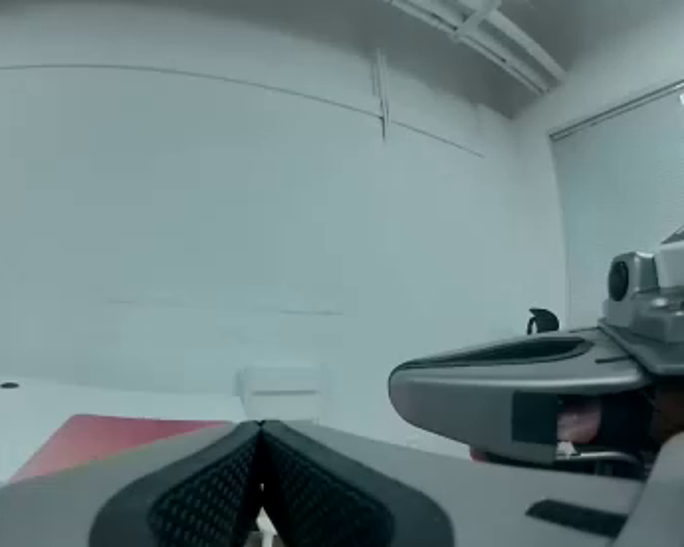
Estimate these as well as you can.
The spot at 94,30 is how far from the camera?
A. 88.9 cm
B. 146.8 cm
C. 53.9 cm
A
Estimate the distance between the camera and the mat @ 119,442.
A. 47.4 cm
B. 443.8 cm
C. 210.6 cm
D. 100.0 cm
A
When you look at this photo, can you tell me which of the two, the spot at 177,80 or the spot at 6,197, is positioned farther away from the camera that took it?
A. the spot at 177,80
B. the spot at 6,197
A
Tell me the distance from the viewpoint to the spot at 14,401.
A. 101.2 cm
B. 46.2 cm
B
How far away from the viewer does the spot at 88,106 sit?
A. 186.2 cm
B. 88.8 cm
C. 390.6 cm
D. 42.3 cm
B
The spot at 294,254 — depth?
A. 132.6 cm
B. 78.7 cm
A
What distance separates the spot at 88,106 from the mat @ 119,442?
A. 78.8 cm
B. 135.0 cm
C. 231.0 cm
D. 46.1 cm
B
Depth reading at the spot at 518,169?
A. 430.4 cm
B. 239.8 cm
B
